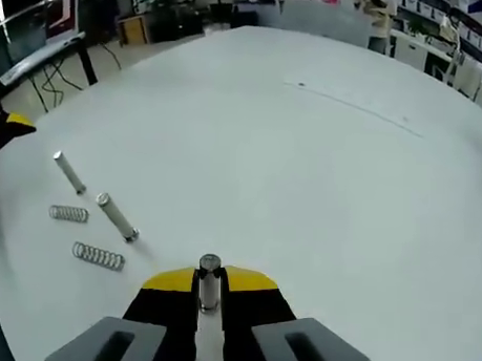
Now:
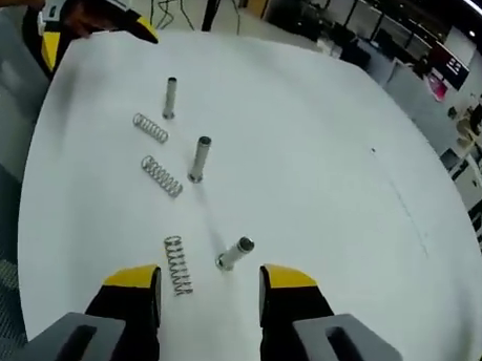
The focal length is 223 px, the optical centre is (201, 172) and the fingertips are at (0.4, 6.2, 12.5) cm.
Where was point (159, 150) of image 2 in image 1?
[85, 231]
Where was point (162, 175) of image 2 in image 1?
[98, 254]
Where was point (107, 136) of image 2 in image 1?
[39, 245]
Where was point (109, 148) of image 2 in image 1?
[44, 255]
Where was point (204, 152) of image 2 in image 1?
[115, 211]
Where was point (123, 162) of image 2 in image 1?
[60, 260]
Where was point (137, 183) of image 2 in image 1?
[80, 274]
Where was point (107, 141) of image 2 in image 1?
[40, 249]
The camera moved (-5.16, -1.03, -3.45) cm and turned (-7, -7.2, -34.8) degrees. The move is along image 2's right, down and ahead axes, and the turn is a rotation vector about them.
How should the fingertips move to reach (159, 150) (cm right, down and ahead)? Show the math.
Same point in image 1: (85, 231)
Lens distortion: too large to triangulate
Estimated depth: about 25.6 cm
Right of the camera: about -5.0 cm
Down from the camera: about -2.5 cm
Offset = (right, down, depth) - fingertips = (-5.0, -2.5, 25.6) - (0.4, 6.2, 12.5) = (-5.4, -8.7, 13.1) cm
Between the fingers? no
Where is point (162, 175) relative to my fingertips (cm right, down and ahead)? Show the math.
Same point in image 1: (98, 254)
Lens distortion: too large to triangulate
Estimated depth: about 23.1 cm
Right of the camera: about -4.2 cm
Down from the camera: about 0.4 cm
Offset = (right, down, depth) - fingertips = (-4.2, 0.4, 23.1) - (0.4, 6.2, 12.5) = (-4.6, -5.8, 10.6) cm
Between the fingers? no
